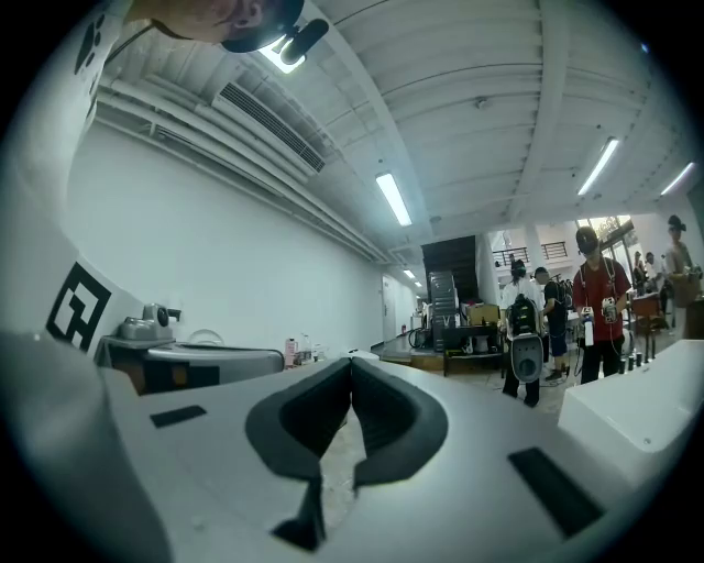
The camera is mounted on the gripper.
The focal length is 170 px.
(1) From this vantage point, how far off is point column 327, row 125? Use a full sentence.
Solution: Seen from the camera, point column 327, row 125 lies at a depth of 49.8 in.
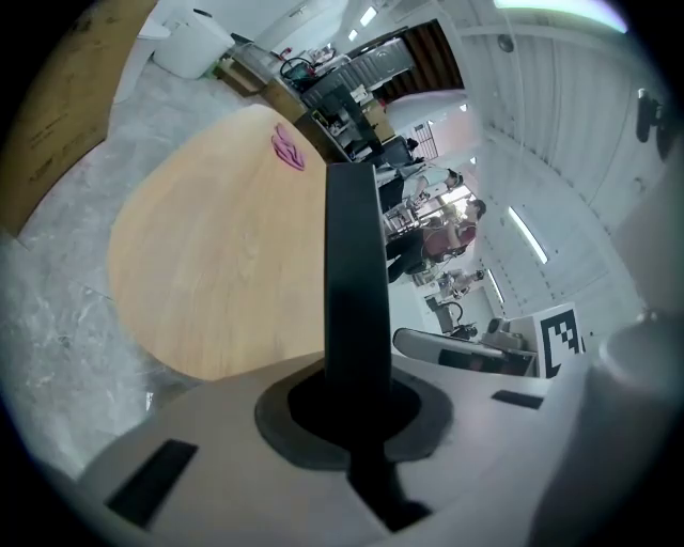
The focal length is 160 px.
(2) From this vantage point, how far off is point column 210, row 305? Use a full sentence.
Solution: Seen from the camera, point column 210, row 305 lies at a depth of 6.9 in.
